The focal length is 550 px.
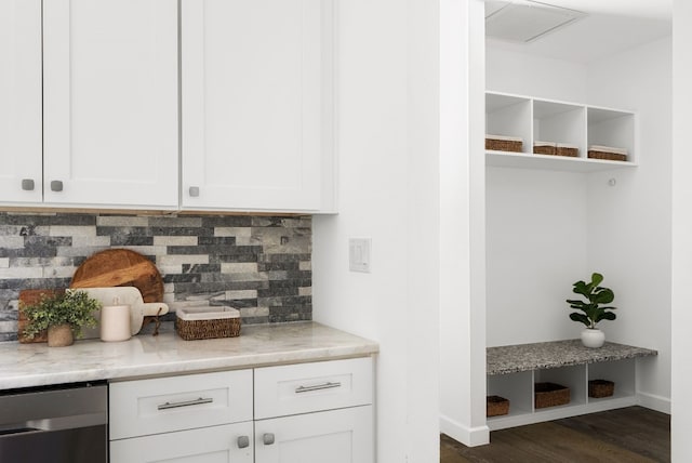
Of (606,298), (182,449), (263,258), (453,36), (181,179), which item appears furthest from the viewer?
(606,298)

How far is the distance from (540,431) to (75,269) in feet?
9.91

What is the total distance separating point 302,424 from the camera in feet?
5.89

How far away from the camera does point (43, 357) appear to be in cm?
169

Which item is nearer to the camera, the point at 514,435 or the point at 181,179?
the point at 181,179

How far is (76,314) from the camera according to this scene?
6.20 ft

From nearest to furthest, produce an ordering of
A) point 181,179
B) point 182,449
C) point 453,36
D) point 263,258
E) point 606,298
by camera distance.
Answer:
point 182,449 < point 181,179 < point 263,258 < point 453,36 < point 606,298

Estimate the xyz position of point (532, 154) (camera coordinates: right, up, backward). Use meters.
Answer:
(1.28, 0.53, -3.77)

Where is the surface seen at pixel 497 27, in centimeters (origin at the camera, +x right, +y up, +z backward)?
(103, 138, -374)

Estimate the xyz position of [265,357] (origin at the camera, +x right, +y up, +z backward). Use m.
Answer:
(-0.25, -0.40, -1.74)

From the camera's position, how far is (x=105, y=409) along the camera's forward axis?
1519 millimetres

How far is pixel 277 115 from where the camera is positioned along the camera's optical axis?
2.08 meters

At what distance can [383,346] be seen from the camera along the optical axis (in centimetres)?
190

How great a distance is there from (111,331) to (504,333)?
9.95 feet

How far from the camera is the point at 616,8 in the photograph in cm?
338

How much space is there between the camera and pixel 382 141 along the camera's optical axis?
191 centimetres

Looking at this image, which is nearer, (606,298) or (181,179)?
(181,179)

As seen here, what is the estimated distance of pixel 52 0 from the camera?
178 cm

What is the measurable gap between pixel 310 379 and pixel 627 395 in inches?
133

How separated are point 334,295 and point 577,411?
2640mm

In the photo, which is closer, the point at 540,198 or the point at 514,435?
the point at 514,435

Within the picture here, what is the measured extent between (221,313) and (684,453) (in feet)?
7.23

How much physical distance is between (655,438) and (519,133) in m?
2.17
